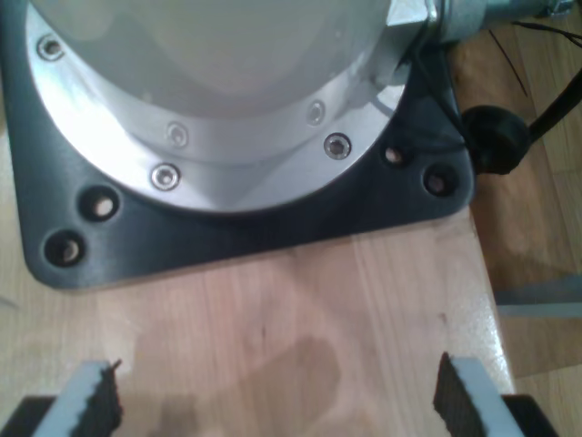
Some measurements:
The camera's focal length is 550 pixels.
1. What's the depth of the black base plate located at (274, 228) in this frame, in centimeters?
18.2 centimeters
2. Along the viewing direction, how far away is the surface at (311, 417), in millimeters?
178 millimeters
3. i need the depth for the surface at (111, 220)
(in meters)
0.178 meters
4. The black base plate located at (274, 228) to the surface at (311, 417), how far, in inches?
2.4 inches
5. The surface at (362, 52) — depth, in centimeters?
14.7 centimeters
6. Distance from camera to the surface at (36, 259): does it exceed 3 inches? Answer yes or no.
yes
